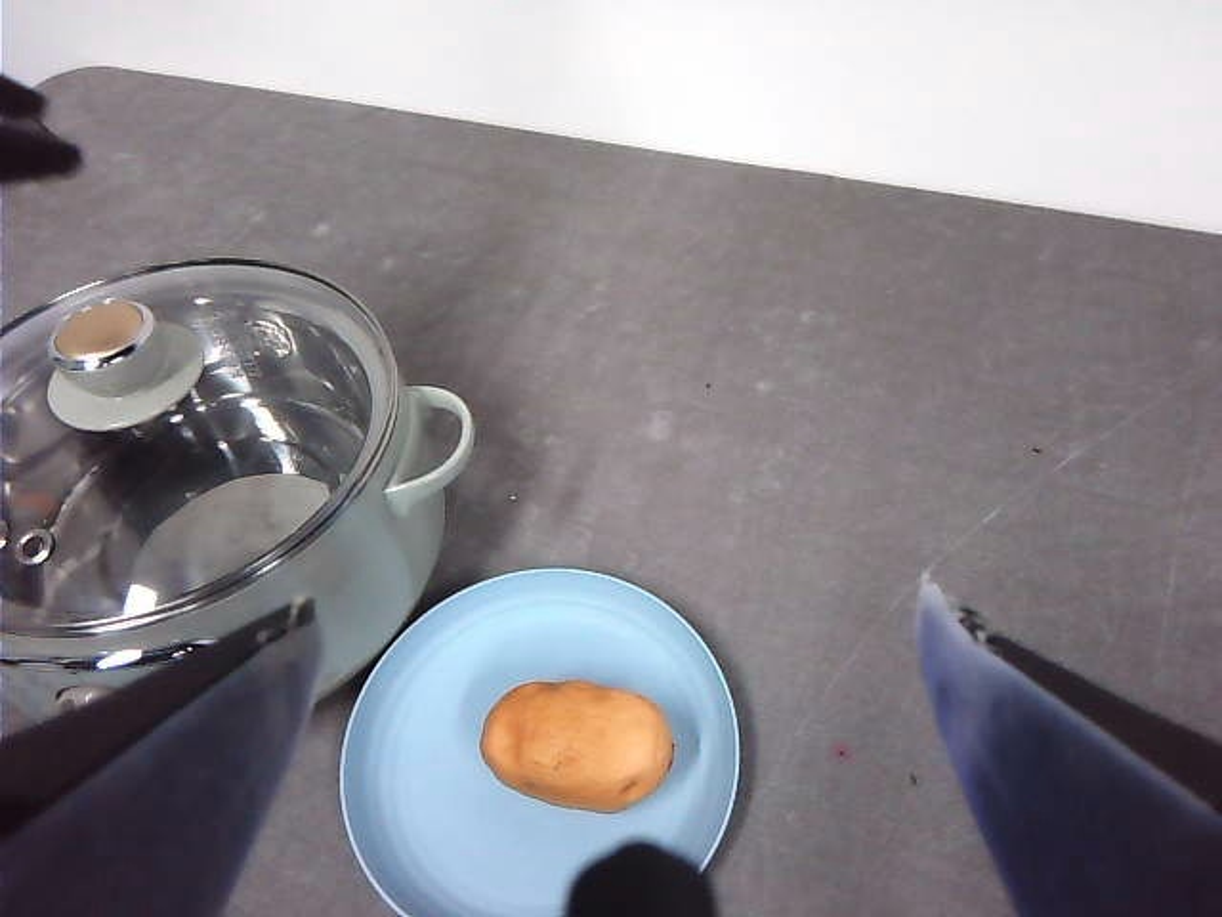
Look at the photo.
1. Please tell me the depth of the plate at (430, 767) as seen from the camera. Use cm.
45.0
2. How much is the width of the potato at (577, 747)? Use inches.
2.3
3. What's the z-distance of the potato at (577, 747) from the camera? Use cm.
40.4
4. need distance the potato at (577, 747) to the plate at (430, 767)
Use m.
0.095
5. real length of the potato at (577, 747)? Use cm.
9.3
